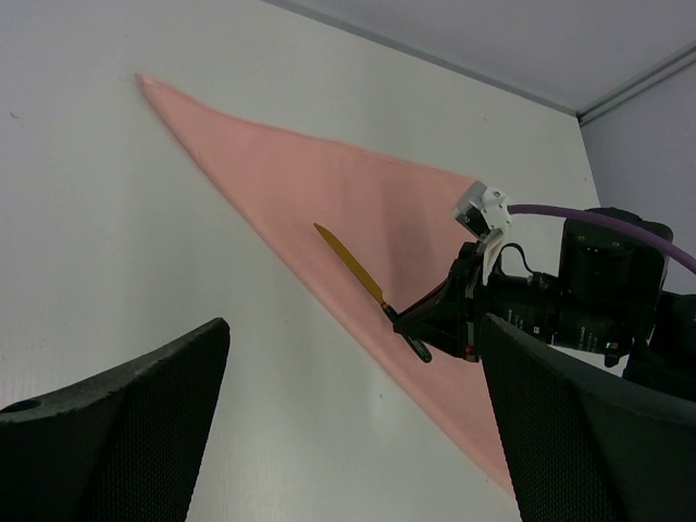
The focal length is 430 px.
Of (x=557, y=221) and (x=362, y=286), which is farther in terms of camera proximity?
(x=557, y=221)

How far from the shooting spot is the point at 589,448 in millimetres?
78

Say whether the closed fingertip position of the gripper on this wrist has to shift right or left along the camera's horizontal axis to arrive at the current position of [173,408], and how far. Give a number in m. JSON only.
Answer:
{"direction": "left", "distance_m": 0.042}

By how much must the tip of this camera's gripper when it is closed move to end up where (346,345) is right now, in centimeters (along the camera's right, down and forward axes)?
(-0.7, 7.1, 31.7)

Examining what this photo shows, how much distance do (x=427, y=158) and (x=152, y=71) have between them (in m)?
0.363

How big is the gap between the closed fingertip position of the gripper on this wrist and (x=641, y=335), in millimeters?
272

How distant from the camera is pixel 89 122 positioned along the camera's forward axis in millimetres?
392

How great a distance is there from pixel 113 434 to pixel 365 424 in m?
0.405

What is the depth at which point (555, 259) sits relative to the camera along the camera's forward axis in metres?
0.710

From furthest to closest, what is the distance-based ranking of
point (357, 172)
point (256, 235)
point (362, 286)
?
point (357, 172) → point (362, 286) → point (256, 235)

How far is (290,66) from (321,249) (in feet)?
0.782

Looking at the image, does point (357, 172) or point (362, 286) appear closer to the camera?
point (362, 286)

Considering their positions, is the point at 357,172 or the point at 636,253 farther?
the point at 357,172

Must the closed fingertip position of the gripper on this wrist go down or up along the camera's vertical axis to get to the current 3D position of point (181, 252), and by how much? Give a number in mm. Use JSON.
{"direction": "up", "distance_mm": 28}

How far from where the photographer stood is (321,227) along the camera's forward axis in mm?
487

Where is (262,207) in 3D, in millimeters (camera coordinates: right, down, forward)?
(-98, -60, 456)

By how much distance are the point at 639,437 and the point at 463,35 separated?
2.355 ft

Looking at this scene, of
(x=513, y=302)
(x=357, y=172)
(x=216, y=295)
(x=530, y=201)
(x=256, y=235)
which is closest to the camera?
(x=513, y=302)

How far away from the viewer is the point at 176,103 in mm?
438

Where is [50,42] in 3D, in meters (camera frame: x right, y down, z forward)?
(-0.282, -0.205, 0.393)

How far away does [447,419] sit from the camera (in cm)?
50.8

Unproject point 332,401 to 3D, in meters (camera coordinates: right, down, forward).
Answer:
(-0.022, 0.143, 0.441)

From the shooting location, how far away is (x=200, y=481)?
1.182 feet

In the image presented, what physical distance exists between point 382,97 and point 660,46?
0.526 m

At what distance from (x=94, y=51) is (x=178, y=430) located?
0.445m

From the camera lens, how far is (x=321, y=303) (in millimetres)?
464

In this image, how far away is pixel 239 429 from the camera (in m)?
0.387
